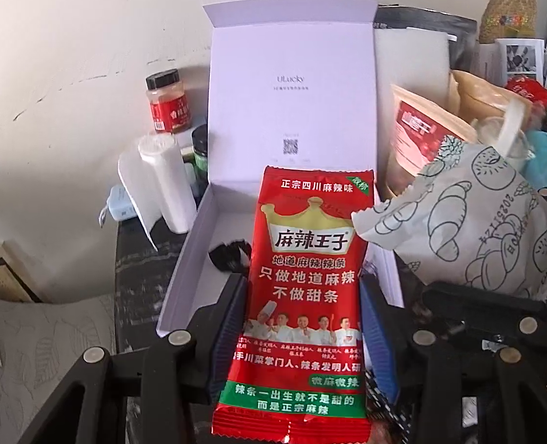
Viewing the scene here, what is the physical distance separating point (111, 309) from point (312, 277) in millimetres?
714

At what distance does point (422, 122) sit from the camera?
0.304 metres

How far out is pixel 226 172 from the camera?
15.84 inches

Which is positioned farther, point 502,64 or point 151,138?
point 502,64

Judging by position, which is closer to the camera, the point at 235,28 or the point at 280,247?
the point at 280,247

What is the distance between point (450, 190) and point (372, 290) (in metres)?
0.049

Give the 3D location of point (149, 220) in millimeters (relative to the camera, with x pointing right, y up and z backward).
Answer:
(-172, 0, -392)

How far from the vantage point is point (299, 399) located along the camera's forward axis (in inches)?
3.77

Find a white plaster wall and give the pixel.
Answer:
[63,31]

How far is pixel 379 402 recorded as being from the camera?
0.204 metres

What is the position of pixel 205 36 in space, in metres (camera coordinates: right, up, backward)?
(-0.132, 0.331, -0.460)

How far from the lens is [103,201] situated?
23.90 inches

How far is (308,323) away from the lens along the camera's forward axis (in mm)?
113

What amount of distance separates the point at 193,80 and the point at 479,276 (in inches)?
21.86

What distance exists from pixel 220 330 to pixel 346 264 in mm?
63

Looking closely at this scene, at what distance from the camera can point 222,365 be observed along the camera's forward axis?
0.083 meters

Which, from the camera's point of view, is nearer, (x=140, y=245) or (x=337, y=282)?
(x=337, y=282)

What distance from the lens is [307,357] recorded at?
0.105 metres
